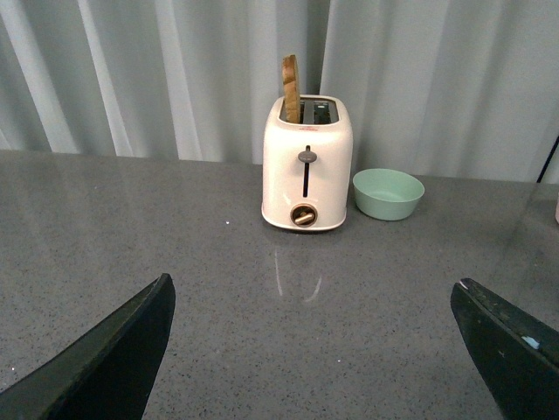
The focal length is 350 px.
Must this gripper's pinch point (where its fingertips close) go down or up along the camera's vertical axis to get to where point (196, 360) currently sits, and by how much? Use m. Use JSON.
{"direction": "down", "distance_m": 0.126}

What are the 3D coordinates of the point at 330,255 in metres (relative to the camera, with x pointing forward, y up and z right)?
(0.505, -0.058, 0.074)

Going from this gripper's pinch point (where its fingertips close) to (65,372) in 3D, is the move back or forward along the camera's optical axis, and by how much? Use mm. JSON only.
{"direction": "back", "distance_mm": 38}

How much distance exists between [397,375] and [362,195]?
299mm

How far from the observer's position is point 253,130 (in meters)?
0.73

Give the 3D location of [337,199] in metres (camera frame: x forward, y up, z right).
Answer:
(0.509, 0.022, 0.085)

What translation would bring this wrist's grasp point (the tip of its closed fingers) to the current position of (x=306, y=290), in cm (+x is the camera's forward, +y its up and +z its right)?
(33.9, -7.4, 2.5)

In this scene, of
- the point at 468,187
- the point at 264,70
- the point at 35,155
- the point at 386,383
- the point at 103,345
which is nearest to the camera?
the point at 103,345

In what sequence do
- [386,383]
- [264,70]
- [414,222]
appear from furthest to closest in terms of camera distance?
[264,70]
[414,222]
[386,383]

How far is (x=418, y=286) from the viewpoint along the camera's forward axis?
45.0 cm

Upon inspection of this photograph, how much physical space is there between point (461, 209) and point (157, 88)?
64.1 cm

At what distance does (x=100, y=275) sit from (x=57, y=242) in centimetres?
12.2

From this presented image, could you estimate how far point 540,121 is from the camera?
0.65 m

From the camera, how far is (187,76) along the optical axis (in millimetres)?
663

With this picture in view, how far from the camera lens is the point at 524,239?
0.55 m

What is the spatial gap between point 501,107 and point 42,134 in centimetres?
99.1

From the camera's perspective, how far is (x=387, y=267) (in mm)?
483

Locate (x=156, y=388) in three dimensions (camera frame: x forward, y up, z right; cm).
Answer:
(32.8, -16.4, -11.6)

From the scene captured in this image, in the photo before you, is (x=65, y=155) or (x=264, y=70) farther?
(x=65, y=155)

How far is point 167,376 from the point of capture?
337 mm

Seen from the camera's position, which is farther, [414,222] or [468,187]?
[468,187]

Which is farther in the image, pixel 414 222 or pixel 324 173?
pixel 414 222

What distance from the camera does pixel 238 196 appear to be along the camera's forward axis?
652 mm

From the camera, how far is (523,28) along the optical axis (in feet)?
1.90

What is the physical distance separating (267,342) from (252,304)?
5.7 cm

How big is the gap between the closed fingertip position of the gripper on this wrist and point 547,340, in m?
0.06

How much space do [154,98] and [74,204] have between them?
273 mm
